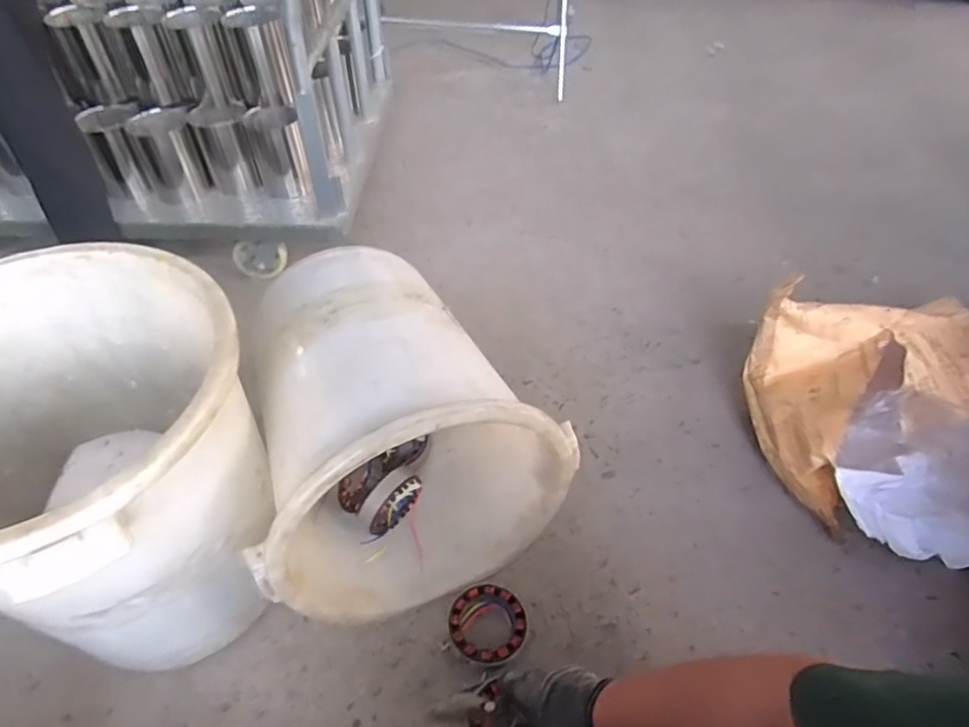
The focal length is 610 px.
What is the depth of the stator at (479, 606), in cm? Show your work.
Endpoints: (487, 583), (487, 667)
Real size: about 12.4 cm
Size in pixels = 667 - 583 = 84 px
Distance = focal length * real size / size in pixels = 610 * 12.4 / 84 = 90.0 cm
